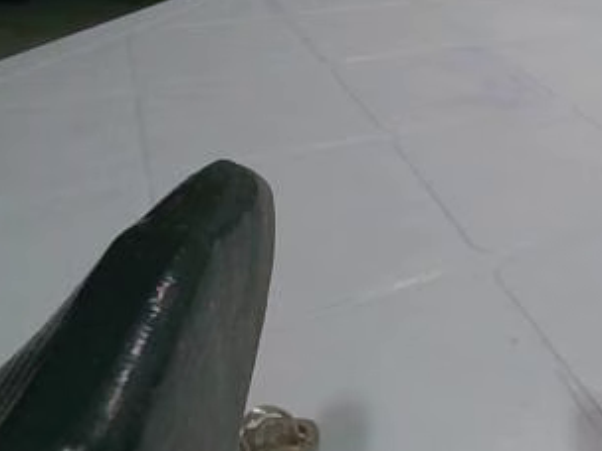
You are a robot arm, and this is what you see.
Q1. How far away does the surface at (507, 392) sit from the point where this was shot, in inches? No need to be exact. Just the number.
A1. 9

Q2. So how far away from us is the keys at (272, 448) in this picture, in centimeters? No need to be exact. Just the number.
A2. 21

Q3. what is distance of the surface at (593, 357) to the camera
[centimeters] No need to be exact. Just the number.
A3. 24

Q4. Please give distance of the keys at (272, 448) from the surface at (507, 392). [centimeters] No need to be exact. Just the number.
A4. 7

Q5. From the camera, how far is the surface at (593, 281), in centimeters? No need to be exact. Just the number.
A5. 28

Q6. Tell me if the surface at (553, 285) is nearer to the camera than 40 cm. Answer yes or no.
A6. yes

